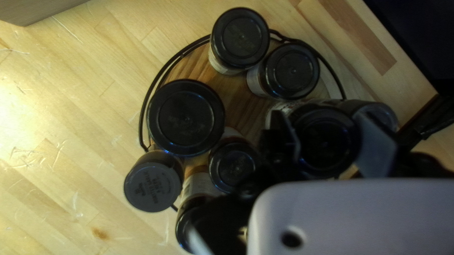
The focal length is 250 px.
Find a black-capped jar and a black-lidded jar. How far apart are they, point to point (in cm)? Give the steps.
Black-capped jar: pixel (282, 78), depth ≈ 18.9 cm
Black-lidded jar: pixel (240, 34), depth ≈ 18.2 cm
Difference in the image plane ≈ 4.5 cm
Depth difference = 18.9 − 18.2 = 0.7 cm
Total distance = √(difference in the image plane² + depth difference²) = √(4.5² + 0.7²) = 4.6 cm
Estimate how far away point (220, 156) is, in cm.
19.3
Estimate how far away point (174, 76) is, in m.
0.286
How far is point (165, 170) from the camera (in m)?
0.186
